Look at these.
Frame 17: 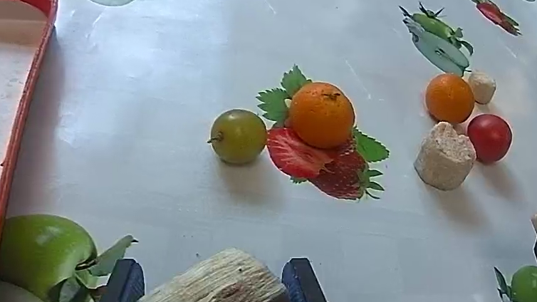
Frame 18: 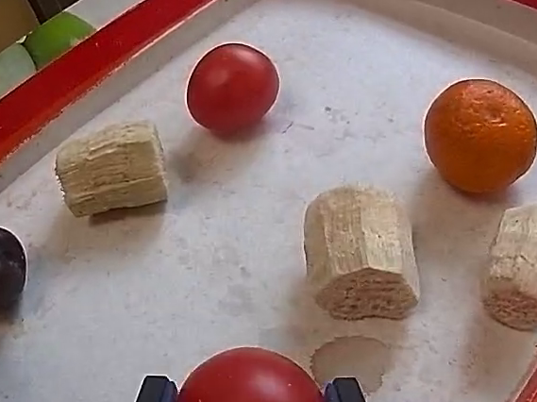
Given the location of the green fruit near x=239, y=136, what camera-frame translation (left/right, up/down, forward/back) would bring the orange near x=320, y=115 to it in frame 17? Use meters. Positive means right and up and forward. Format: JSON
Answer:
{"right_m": -0.04, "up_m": -0.01, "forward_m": -0.01}
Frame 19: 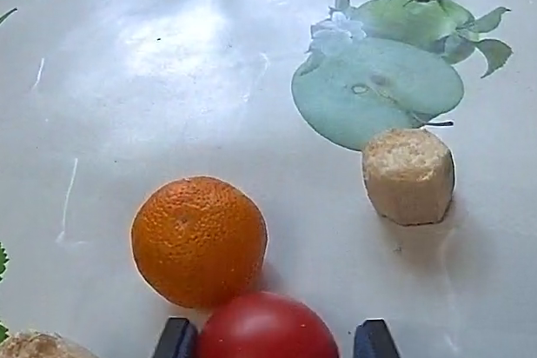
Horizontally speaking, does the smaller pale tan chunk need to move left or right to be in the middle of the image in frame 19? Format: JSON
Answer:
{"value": "left"}
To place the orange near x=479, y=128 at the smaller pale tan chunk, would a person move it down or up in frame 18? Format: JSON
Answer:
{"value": "down"}
